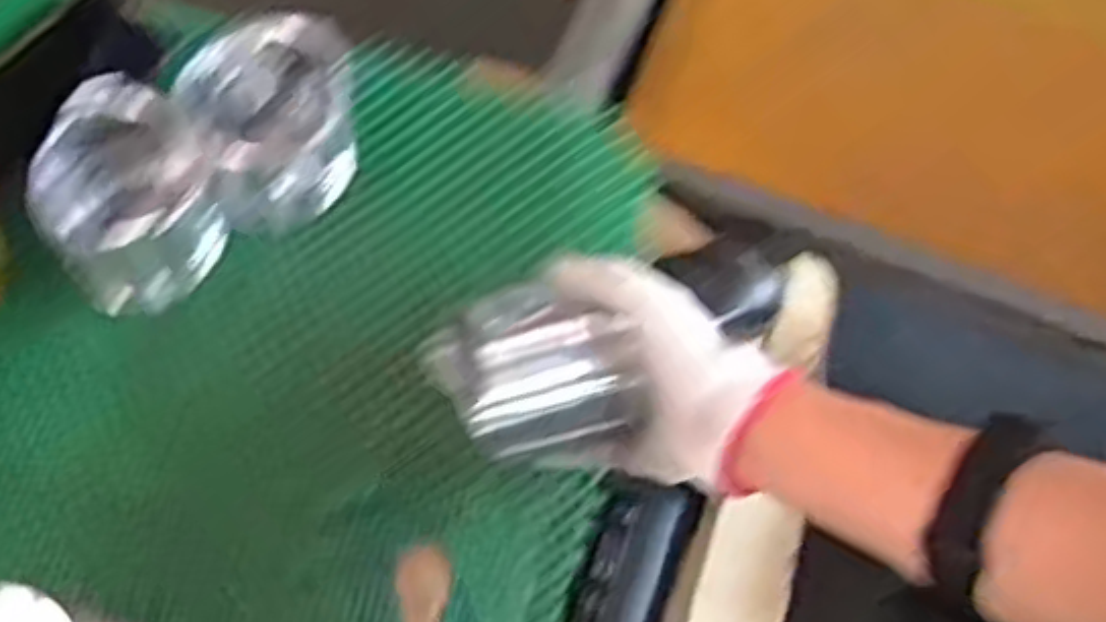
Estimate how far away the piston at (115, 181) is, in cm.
64.8
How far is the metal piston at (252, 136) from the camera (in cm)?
67.1
